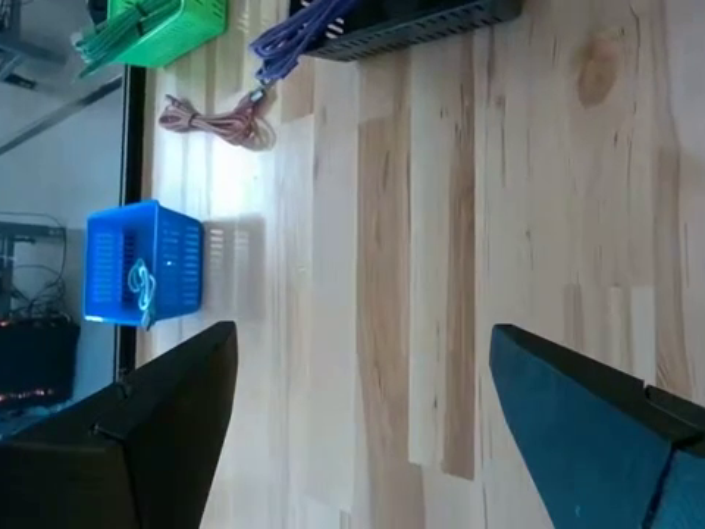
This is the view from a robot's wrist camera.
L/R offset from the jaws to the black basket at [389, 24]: Right 31 mm.
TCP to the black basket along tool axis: 220 mm.
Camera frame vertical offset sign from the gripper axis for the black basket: Up.
